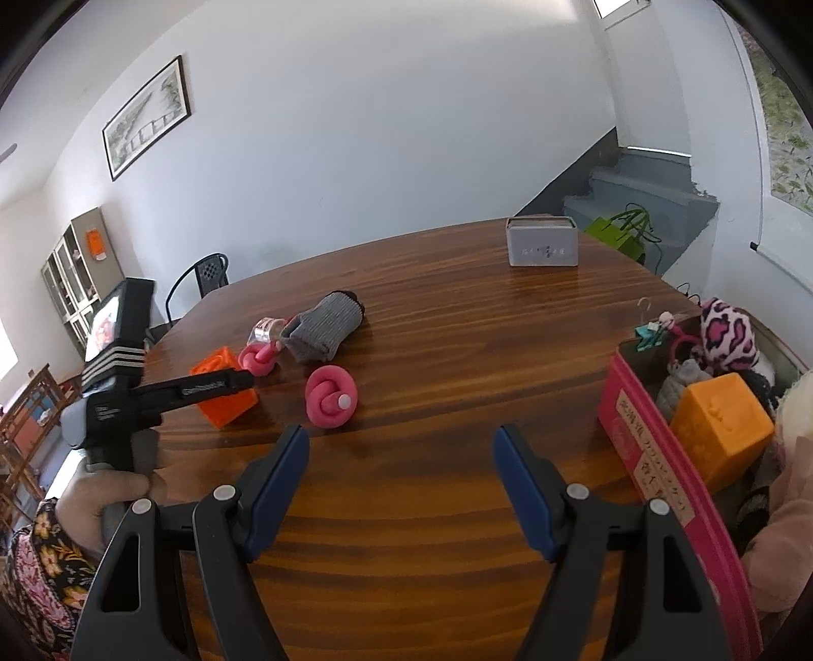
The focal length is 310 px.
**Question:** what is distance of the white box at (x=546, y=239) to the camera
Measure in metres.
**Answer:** 0.390 metres from the camera.

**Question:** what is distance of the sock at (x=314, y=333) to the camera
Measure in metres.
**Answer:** 0.309 metres from the camera.

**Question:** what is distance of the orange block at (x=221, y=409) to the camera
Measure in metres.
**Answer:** 0.262 metres from the camera.

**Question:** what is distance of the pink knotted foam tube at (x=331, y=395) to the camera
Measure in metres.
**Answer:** 0.247 metres from the camera.

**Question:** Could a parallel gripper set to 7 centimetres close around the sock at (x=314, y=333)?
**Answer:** Yes.

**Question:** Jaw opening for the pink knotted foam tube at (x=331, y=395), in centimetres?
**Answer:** Roughly 4.3 centimetres.

